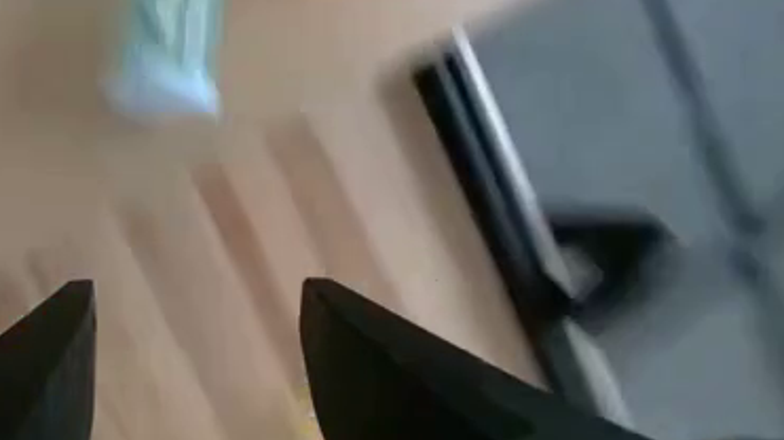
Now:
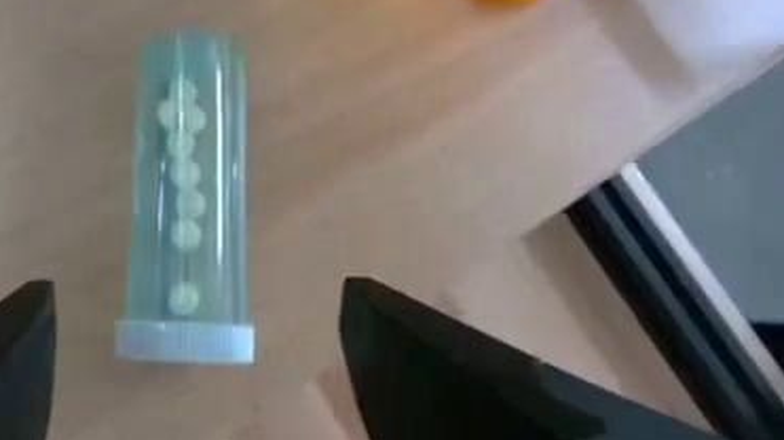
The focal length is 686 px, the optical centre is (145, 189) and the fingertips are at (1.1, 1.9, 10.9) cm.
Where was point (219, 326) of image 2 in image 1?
[191, 75]
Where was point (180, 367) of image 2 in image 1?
[147, 119]
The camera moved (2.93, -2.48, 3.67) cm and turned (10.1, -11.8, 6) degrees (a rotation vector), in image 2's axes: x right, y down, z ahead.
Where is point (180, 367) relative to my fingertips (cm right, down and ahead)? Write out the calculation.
Match in image 1: (147, 119)
Lens distortion: small
With the camera's turn undone = (147, 119) rotated by (-10.1, 11.8, -6) degrees = (289, 233)
Disparity in y = 233 - 367 = -134 px
Pixels from centre = 233 - 189 = 44 px
Depth = (focal length * move down - pixels from centre * move ahead) / disparity = (686 * (-2.48) - 44 * 3.67) / (-134) = (-1701.28 - 161.48) / (-134) = -1862.76 / (-134) = 13.9 cm
Right of the camera = (x - centre x) * depth / focal length = (180 - 145) * 13.9 / 686 = 0.7 cm
Down from the camera = (y - centre y) * depth / focal length = (367 - 189) * 13.9 / 686 = 3.6 cm
Offset = (right, down, depth) - fingertips = (0.7, 3.6, 13.9) - (1.1, 1.9, 10.9) = (-0.4, 1.7, 3.0) cm
Between the fingers? no
